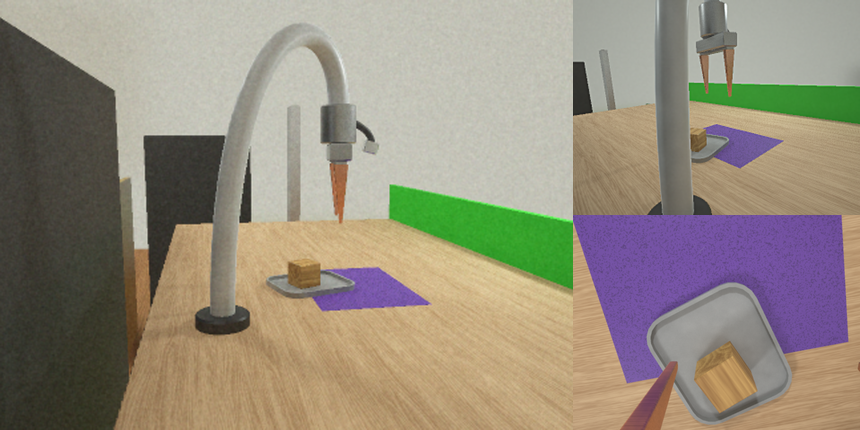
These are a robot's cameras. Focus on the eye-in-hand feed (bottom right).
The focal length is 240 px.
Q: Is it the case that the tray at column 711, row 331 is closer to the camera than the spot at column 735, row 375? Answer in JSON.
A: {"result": false}
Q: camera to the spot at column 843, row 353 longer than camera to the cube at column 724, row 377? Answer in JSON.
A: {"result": true}
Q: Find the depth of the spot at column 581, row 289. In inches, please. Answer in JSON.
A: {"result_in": 10.7}
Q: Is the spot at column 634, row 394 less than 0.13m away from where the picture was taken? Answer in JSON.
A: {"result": false}
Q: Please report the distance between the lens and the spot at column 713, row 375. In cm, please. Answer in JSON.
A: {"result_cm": 24.4}
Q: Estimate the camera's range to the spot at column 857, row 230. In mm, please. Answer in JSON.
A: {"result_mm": 258}
